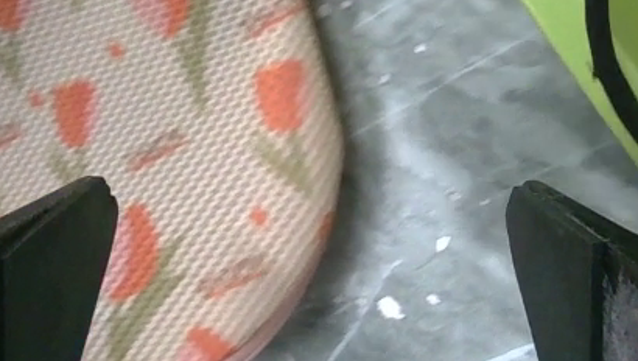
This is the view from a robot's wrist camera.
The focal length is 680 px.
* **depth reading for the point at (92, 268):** 0.14m
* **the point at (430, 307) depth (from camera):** 0.21m
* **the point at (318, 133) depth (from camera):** 0.20m
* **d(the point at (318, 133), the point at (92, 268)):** 0.08m
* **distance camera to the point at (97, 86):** 0.21m
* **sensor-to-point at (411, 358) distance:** 0.22m
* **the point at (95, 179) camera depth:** 0.14m
